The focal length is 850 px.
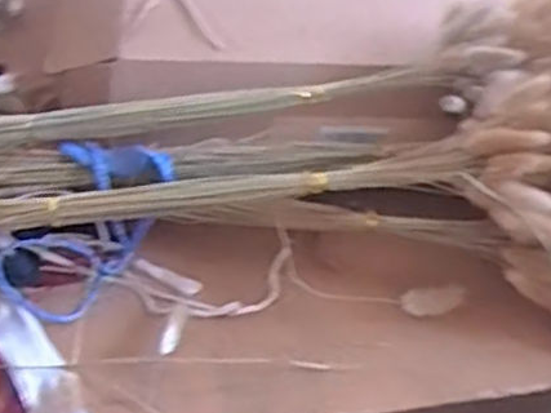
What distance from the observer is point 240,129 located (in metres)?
0.602

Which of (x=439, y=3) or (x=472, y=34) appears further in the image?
(x=439, y=3)

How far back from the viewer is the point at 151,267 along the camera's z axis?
601 millimetres

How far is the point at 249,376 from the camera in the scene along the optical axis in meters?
0.547

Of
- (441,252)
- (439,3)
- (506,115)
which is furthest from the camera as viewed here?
(439,3)

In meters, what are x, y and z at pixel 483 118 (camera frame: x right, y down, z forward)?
(0.127, -0.055, 0.524)

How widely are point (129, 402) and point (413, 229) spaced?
0.216 meters

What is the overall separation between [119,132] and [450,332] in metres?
0.258

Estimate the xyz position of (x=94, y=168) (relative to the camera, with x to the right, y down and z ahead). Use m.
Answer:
(-0.123, -0.026, 0.576)

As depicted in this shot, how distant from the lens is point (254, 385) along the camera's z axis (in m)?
0.547

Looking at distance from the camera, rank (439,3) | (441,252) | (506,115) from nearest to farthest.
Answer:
(506,115) → (441,252) → (439,3)

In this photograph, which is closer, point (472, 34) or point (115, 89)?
point (472, 34)

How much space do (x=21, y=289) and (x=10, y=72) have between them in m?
0.206

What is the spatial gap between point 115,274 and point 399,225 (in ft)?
0.646

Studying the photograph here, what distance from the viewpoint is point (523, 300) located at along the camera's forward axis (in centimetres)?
57.8

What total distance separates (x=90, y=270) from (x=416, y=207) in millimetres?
225

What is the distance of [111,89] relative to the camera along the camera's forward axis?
0.614 m

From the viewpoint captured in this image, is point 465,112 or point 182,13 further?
point 182,13

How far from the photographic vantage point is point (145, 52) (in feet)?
1.975

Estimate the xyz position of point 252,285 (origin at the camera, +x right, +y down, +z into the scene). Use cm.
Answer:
(-1.6, 5.4, 60.1)

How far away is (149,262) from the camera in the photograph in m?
0.605

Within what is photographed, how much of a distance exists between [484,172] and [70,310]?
28.7 centimetres

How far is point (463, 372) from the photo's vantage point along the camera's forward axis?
0.559 m
